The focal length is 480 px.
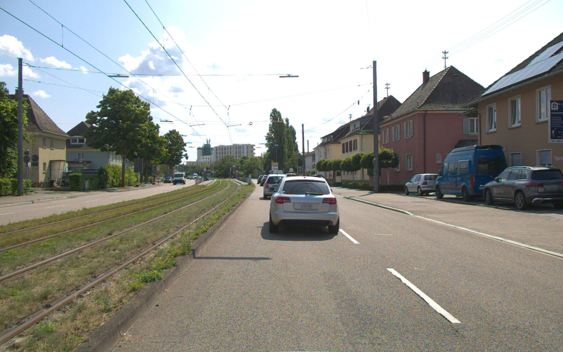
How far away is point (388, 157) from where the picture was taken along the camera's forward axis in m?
42.8

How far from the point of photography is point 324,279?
714 centimetres

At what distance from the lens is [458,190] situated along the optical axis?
2637 cm

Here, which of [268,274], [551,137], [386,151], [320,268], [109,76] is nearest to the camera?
[268,274]

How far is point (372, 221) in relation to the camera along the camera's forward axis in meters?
16.2

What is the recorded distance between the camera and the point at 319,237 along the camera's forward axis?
39.5 feet

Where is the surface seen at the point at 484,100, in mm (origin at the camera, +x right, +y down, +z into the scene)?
(12448, -4393, 29494)

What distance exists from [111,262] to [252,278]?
2.68 meters

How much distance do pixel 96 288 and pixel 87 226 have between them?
9.20 meters

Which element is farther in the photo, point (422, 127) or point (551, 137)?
point (422, 127)

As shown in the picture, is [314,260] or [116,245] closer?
[314,260]

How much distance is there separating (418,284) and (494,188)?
56.1 feet

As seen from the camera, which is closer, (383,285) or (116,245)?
(383,285)

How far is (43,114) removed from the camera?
60439mm

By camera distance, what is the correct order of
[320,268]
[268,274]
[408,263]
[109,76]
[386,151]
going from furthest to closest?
[386,151] → [109,76] → [408,263] → [320,268] → [268,274]

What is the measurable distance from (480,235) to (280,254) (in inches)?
243

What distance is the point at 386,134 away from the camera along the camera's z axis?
5240 centimetres

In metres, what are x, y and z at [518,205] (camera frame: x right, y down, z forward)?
(9.86, 1.19, 20.00)

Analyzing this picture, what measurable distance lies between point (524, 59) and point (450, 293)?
87.8 feet

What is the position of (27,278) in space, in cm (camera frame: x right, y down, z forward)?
(-374, 143, 715)

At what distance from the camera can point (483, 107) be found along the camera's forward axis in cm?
2954

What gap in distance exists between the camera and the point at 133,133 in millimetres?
59107

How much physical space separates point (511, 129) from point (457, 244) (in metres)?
18.2
